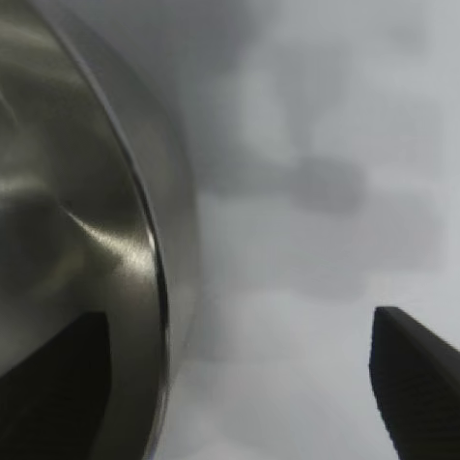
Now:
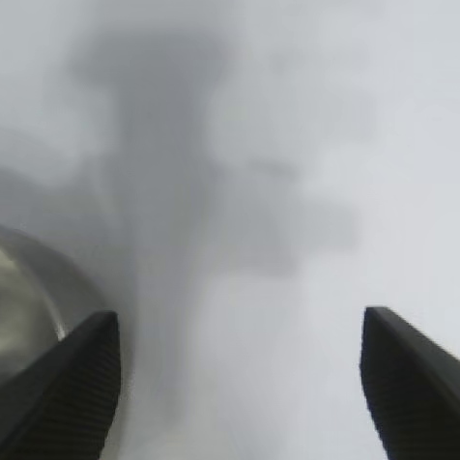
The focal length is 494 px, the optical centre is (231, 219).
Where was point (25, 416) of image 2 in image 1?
on the gripper
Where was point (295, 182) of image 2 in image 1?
out of view
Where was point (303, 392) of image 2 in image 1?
[209, 158]
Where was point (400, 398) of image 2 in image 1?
on the gripper
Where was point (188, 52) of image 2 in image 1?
out of view
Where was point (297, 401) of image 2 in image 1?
[203, 171]
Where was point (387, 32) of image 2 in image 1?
out of view
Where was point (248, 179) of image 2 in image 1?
out of view
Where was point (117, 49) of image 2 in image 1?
out of view
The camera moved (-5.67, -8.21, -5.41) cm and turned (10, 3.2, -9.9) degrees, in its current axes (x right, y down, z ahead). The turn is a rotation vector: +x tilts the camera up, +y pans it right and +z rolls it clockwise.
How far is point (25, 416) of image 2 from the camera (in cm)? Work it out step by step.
Same point in image 1: it moves with the camera, so can't triangulate
Depth ~ 7.5 cm
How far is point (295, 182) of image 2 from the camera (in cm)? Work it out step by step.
Same point in image 1: out of view, so can't triangulate
Depth ~ 26.2 cm
